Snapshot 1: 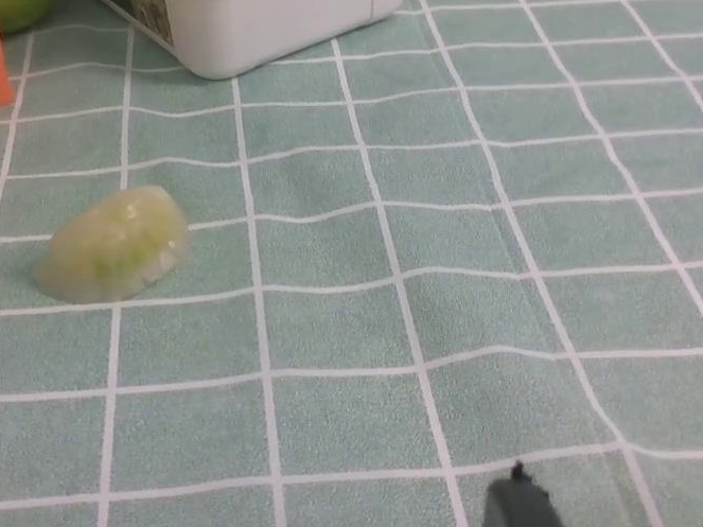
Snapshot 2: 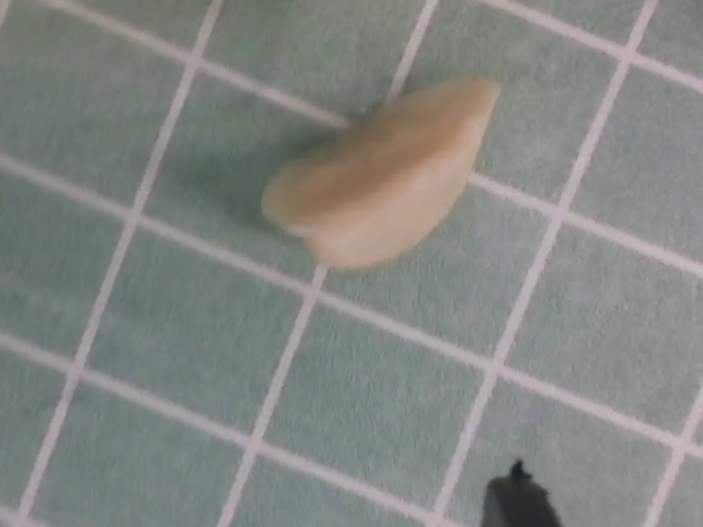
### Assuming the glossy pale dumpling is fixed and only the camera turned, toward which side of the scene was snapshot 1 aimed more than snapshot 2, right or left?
Right

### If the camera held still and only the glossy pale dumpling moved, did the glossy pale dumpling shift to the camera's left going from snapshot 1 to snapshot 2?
No

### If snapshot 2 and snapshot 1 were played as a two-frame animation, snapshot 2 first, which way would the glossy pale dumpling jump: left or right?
Left

